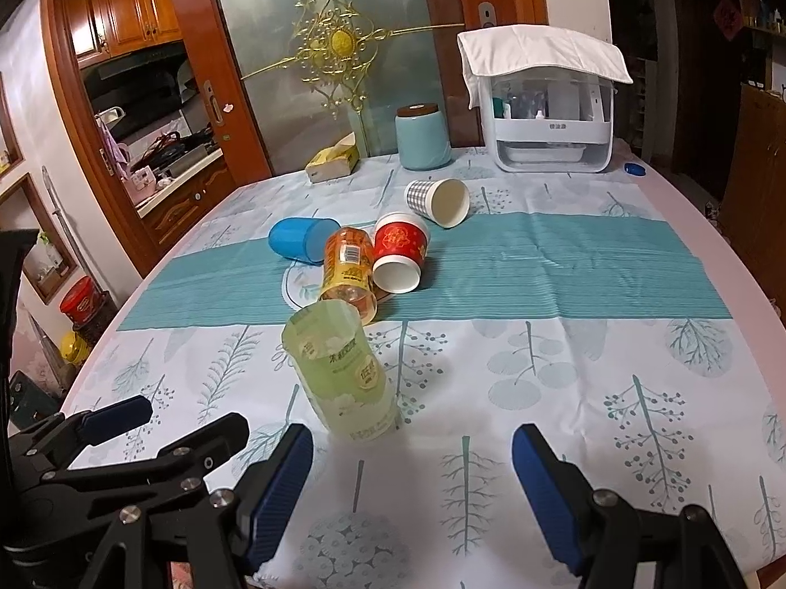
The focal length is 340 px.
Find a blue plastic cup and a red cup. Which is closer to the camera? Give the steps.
Blue plastic cup: pixel (297, 238), depth ≈ 43.7 cm
Red cup: pixel (400, 233), depth ≈ 37.7 cm
Depths: 37.7 < 43.7
Closer: red cup
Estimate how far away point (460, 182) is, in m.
0.454
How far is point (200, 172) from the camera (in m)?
1.477
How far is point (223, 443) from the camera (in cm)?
12.8
